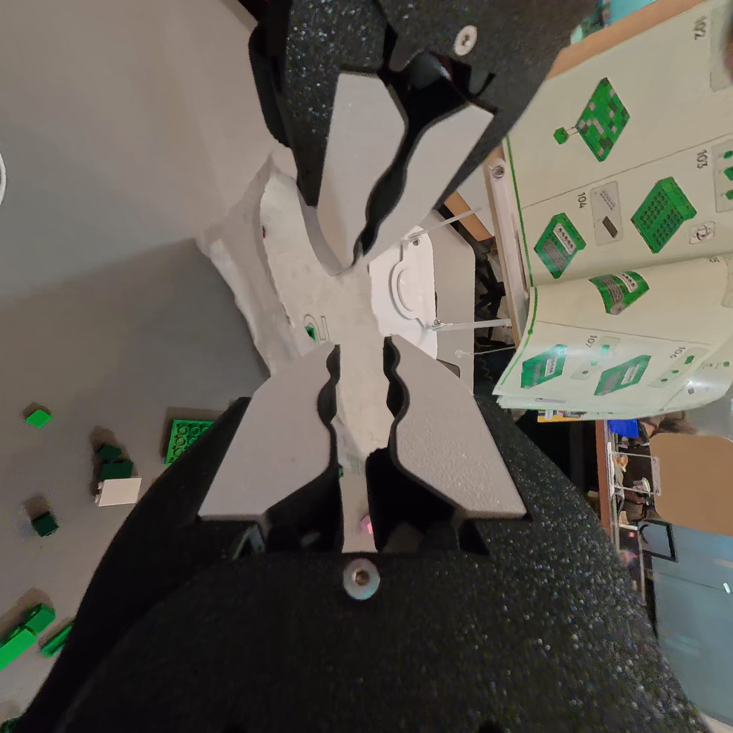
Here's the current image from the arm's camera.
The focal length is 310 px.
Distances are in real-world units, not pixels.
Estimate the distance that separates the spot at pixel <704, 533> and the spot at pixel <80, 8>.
418.6 centimetres

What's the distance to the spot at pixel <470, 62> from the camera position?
8.6 centimetres

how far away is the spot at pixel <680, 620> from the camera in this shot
259.5 centimetres

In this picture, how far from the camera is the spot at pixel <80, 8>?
20.1 centimetres

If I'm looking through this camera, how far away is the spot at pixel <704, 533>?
258.2 centimetres

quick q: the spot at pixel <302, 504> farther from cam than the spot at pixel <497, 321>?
No

